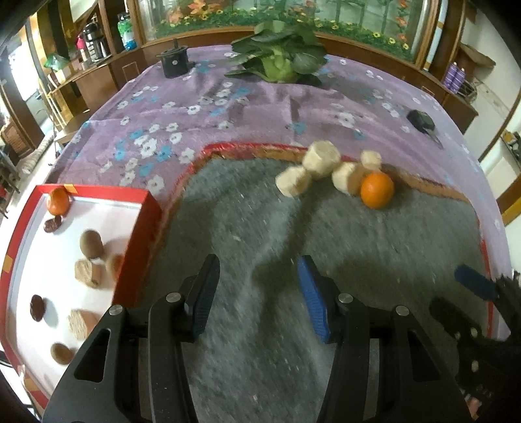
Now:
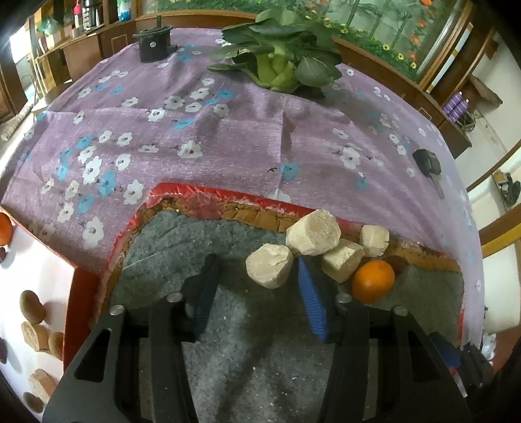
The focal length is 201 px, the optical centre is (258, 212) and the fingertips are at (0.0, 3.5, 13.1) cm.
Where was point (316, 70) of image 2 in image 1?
[307, 61]
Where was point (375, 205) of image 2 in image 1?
[372, 148]
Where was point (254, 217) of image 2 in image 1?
[278, 154]
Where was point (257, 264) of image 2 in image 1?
[282, 178]
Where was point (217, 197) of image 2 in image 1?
[250, 146]
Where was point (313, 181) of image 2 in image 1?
[318, 133]
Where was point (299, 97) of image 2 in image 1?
[300, 84]
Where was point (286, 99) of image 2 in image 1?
[290, 87]
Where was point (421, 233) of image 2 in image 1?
[422, 170]
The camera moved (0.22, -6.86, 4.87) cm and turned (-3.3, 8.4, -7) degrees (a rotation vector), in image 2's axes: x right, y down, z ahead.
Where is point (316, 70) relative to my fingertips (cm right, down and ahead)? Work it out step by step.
In image 1: (307, 61)
Lens distortion: too large to triangulate
Estimated depth ≈ 17.2 cm
Right of the camera ≈ 6.3 cm
Down from the camera ≈ -15.5 cm
From the fingertips = (right, down, depth) − fingertips = (6.3, -15.5, 17.2) − (0.0, 3.5, 13.1) = (6.3, -19.0, 4.1) cm
Would closing now pinch that exact spot? no
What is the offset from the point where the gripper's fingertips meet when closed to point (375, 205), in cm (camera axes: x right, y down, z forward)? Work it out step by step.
In image 1: (372, 148)
Lens distortion: too large to triangulate
Estimated depth ≈ 17.6 cm
Right of the camera ≈ 11.7 cm
Down from the camera ≈ -0.7 cm
From the fingertips = (right, down, depth) − fingertips = (11.7, -0.7, 17.6) − (0.0, 3.5, 13.1) = (11.7, -4.2, 4.5) cm
Would closing now pinch that exact spot? no
